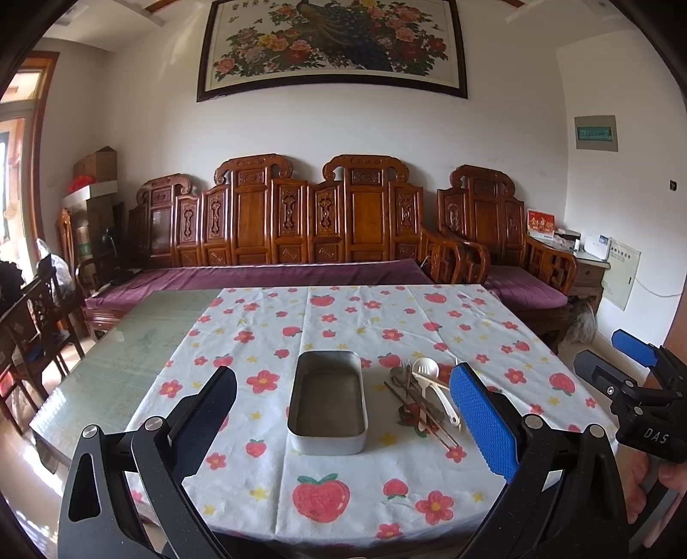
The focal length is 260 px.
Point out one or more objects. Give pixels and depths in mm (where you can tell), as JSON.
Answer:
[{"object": "strawberry tablecloth", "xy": [326, 503], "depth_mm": 279}, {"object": "glass tabletop", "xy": [129, 344]}, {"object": "metal tin", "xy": [327, 402], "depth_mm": 465}]

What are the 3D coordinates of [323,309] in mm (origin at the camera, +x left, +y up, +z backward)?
(58, -52, -796)

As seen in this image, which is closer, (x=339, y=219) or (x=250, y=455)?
(x=250, y=455)

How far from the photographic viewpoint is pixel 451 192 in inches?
59.14

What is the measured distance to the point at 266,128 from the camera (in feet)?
4.51

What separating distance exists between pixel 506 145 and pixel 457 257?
118.4cm

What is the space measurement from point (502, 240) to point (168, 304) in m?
1.92

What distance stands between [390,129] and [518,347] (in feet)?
4.67

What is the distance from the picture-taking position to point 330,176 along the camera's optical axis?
147.7 cm

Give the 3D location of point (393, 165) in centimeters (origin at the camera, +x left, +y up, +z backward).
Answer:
(-30.5, 77.0, -145.1)

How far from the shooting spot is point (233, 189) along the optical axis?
4.816ft

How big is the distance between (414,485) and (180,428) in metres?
0.37

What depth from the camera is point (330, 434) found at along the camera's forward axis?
399 millimetres

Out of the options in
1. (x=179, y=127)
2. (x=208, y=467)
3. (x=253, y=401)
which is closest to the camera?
(x=208, y=467)

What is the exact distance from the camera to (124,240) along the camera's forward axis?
1463mm

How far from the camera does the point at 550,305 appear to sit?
1054 millimetres

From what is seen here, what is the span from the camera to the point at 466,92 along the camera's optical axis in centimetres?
124.8
